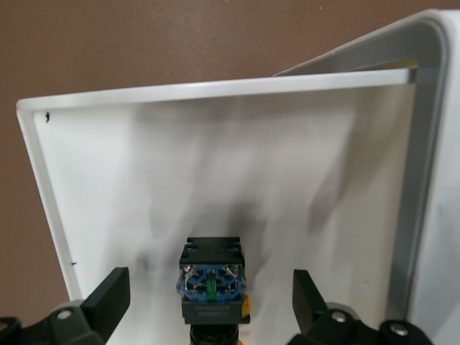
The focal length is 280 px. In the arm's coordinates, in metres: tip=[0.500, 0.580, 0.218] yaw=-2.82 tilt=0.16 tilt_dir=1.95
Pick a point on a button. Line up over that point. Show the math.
Button: pixel (210, 280)
Spot straight below the gripper: (213, 274)
Error right in the image ≈ 0.000 m
Error up in the image ≈ 0.009 m (measured parallel to the ground, though from here the point appears below the landing spot)
Image right, in the arm's axes = (cos(yaw), sin(yaw)) = (cos(-2.82), sin(-2.82)) = (-0.949, -0.316)
Image up, in the arm's axes = (-sin(yaw), cos(yaw)) = (0.316, -0.949)
Move = error right × image right + error up × image up = 0.000 × (-0.949, -0.316) + 0.009 × (0.316, -0.949) = (0.003, -0.009) m
Goal = tip + move = (0.500, 0.580) + (0.003, -0.009) = (0.503, 0.571) m
Length of the move = √(0.003² + (-0.009)²) = 0.009 m
Already lined up (within 0.02 m)? 0.009 < 0.02, so yes
